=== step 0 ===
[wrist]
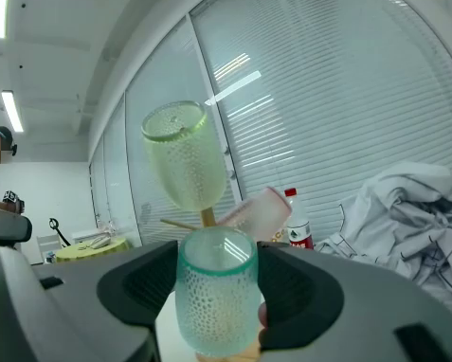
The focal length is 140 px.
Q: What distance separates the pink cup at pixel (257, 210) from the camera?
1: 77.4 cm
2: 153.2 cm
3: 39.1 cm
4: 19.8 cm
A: 4
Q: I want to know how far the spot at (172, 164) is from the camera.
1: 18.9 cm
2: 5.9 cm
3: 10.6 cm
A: 3
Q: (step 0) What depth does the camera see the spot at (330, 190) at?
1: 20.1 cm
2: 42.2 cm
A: 2
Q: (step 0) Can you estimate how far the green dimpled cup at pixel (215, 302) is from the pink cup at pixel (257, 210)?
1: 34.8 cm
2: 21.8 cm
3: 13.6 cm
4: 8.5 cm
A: 3
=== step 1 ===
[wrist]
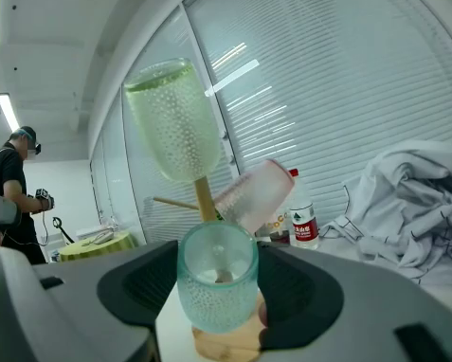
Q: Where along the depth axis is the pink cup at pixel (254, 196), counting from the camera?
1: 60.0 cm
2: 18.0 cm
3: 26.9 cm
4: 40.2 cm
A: 2
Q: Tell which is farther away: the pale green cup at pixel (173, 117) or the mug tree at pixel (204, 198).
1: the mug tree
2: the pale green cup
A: 1
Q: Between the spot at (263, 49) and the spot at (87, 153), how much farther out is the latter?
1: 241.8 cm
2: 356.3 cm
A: 1
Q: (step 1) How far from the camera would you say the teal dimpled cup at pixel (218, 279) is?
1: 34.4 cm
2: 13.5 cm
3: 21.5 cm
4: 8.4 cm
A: 4
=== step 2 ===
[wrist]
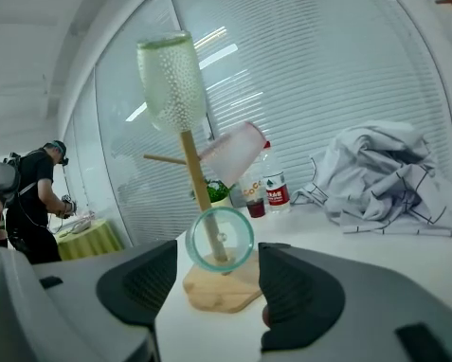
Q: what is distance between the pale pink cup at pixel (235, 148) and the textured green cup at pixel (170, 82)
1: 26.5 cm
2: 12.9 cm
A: 2
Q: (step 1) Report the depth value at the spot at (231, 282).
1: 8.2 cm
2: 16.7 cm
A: 1
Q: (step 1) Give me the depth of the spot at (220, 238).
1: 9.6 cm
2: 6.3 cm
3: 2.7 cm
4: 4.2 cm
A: 1
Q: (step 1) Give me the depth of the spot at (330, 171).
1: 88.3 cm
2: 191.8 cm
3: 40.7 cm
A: 3
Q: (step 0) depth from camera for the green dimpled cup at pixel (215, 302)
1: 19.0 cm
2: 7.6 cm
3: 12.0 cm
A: 2
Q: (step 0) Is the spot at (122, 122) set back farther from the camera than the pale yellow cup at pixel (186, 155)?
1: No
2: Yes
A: 2
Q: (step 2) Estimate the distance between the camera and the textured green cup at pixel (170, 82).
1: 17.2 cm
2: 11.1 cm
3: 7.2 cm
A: 2
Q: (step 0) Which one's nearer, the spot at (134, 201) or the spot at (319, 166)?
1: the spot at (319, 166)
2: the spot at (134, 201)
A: 1
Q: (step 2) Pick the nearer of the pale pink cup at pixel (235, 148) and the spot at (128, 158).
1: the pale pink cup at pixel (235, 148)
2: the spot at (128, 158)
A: 1
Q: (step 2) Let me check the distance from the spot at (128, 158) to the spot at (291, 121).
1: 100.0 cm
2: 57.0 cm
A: 1
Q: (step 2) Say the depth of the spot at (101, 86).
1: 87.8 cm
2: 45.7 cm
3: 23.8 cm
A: 1
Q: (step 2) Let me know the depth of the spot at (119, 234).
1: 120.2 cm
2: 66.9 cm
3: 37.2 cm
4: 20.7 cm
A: 1
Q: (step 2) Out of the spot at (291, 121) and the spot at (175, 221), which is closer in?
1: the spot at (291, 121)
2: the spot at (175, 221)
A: 1
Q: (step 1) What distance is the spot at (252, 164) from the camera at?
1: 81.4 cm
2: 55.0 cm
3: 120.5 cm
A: 2
